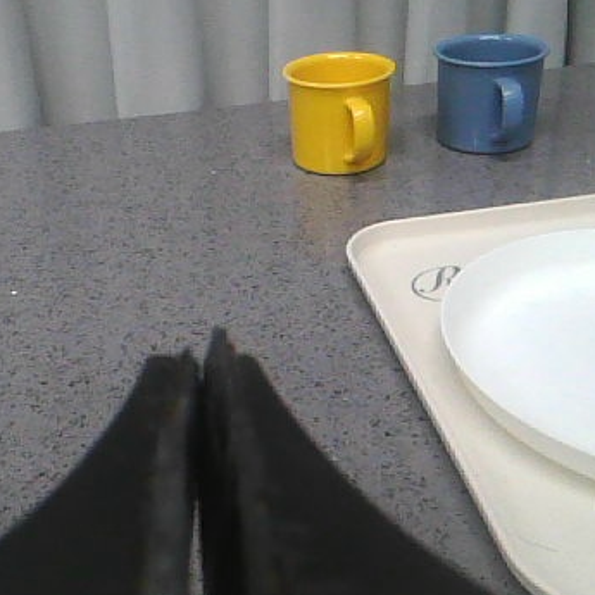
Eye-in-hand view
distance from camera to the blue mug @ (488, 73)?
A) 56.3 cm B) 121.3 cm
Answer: A)
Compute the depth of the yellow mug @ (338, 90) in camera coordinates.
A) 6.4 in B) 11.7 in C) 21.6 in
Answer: C)
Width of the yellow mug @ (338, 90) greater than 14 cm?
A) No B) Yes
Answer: A)
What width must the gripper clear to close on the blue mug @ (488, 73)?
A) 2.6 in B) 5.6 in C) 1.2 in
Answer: A)
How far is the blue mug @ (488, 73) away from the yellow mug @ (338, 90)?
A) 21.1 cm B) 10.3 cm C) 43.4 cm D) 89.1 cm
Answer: B)
